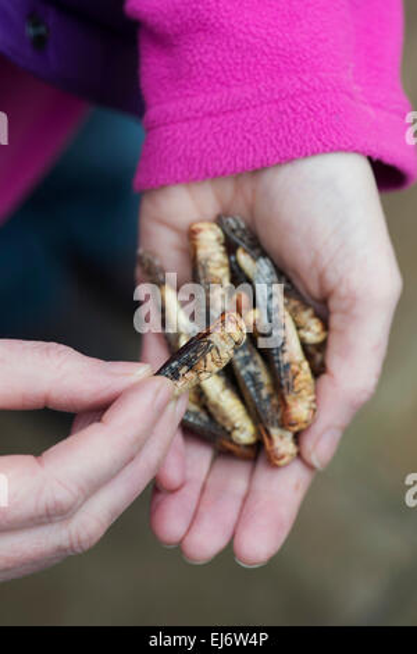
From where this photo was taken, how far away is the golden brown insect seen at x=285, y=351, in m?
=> Approximately 0.339 meters.
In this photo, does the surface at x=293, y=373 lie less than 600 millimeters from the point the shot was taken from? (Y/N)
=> Y
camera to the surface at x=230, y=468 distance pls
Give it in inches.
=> It's 13.8 inches away.
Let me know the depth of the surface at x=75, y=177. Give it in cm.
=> It's 43.7 centimeters away.
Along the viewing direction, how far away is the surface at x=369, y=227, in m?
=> It's about 0.328 meters away.
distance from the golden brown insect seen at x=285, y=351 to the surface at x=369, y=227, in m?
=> My estimate is 0.053 meters.
